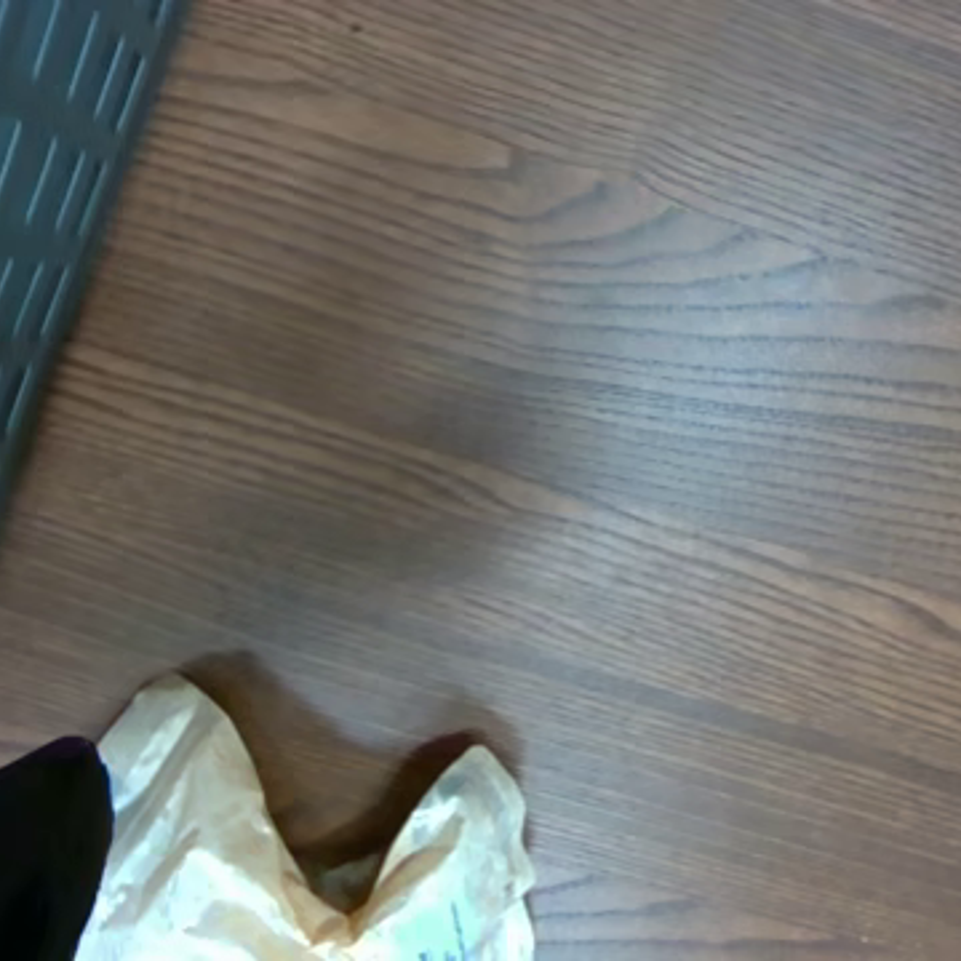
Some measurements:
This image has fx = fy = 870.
the beige bag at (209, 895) distance from fingertips:
10.8 inches
